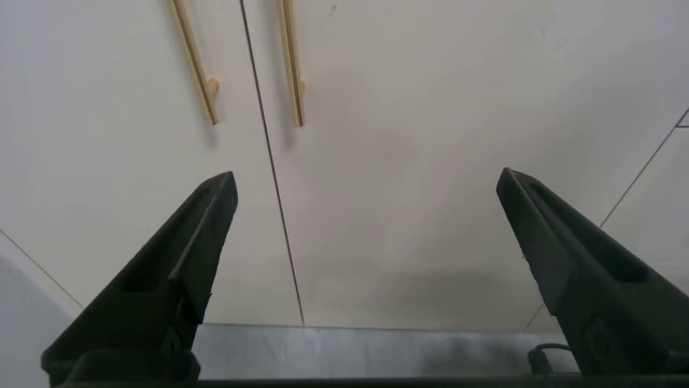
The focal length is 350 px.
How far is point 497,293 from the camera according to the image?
0.563m

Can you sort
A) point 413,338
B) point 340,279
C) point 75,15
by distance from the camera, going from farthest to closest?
point 413,338 > point 340,279 > point 75,15

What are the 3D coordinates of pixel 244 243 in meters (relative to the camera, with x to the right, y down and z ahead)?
(-0.132, 0.060, 0.472)

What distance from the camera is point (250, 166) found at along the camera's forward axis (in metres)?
0.375

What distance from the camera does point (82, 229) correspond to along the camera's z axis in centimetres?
44.8

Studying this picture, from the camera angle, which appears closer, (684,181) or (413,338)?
(684,181)

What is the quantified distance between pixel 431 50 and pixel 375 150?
0.110 meters

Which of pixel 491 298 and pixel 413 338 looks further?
pixel 413 338

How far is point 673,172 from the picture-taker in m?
0.377

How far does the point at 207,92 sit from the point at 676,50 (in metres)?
0.387

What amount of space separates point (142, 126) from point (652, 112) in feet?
1.590

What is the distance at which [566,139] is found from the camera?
0.346m

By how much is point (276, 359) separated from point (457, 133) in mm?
620

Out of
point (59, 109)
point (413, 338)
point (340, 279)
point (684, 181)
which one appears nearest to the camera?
point (59, 109)

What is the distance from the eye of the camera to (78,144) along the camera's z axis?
0.353m

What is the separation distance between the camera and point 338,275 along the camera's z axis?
530 mm

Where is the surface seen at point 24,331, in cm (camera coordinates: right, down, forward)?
(-50.4, 21.1, 55.0)

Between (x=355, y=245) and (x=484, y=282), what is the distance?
0.731ft

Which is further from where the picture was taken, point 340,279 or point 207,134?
point 340,279

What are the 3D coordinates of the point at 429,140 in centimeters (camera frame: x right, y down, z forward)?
(8.6, -5.7, 34.9)

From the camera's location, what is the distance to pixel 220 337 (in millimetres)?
769

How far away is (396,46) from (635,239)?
43.0 centimetres

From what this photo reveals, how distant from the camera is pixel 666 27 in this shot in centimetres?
26.9
